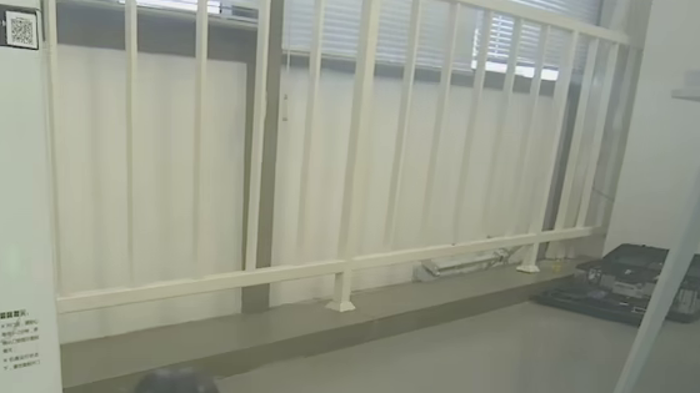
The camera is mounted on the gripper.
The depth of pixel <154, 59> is one hundred thirty-eight centimetres.
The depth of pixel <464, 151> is two hundred twenty-one centimetres.
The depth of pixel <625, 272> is two hundred fifty-nine centimetres.
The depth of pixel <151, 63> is one hundred thirty-eight centimetres.
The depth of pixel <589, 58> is two hundred sixty-five centimetres.
